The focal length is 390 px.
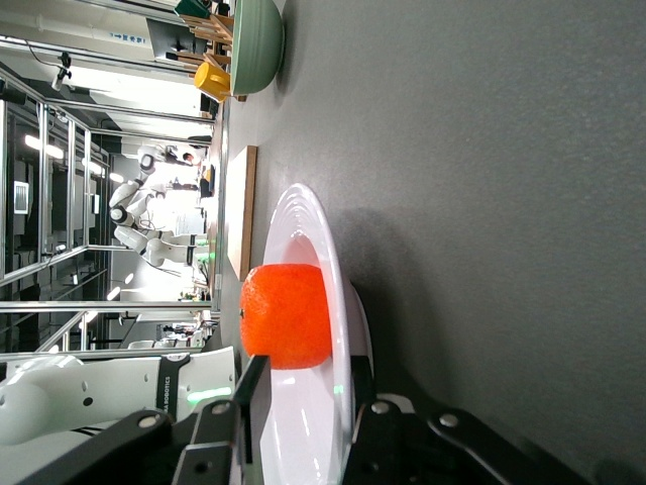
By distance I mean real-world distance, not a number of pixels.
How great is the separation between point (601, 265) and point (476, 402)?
6.2cm

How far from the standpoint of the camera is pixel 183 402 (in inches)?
28.47

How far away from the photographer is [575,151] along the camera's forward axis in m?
0.10

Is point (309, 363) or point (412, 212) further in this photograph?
point (309, 363)

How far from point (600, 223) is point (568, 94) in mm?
35

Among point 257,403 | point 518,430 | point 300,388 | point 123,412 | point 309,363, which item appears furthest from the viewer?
point 123,412

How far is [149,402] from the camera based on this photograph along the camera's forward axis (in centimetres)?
70.6

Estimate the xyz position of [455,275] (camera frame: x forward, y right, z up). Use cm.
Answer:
(14.2, 4.7, -1.1)

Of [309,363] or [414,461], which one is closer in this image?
[414,461]

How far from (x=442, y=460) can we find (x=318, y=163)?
0.25 m

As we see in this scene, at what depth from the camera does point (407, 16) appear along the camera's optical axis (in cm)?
18.6

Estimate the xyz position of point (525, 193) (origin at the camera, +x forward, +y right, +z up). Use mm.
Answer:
(113, 58, 15)

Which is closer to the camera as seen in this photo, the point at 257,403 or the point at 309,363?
the point at 257,403

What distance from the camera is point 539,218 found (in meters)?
0.11

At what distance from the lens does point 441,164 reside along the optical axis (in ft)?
0.50

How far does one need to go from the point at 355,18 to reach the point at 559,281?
0.22 metres

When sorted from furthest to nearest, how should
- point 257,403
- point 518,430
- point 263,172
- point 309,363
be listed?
1. point 263,172
2. point 309,363
3. point 257,403
4. point 518,430

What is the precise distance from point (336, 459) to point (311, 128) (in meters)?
0.27

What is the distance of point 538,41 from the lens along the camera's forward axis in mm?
111

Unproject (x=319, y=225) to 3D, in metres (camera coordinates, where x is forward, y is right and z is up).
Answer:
(0.180, -0.003, 0.008)

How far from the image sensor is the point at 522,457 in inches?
3.65

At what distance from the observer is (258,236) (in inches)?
23.71

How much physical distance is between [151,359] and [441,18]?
0.77 metres
